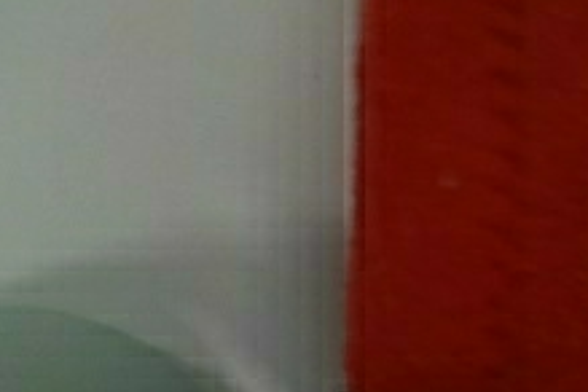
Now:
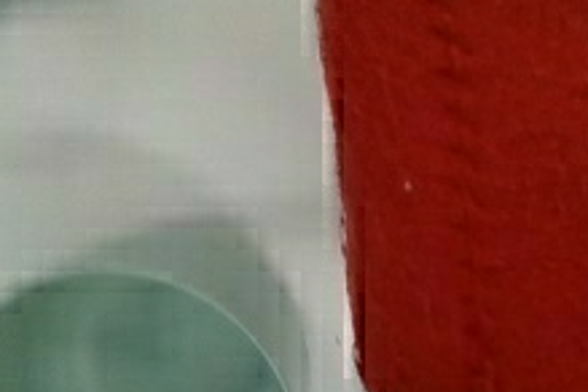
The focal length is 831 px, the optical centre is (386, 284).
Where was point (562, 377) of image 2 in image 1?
moved
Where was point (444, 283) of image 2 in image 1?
moved
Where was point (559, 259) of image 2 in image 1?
moved
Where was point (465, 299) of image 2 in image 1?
moved
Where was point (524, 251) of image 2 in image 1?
moved
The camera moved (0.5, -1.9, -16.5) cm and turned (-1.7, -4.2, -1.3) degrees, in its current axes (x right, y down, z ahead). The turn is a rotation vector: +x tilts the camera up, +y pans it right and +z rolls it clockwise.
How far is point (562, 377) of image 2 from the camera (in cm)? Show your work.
In image 1: it moved, so can't triangulate
Depth by eye ≈ 12.7 cm
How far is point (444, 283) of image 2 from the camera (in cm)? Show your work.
In image 1: it moved, so can't triangulate
Depth by eye ≈ 12.7 cm
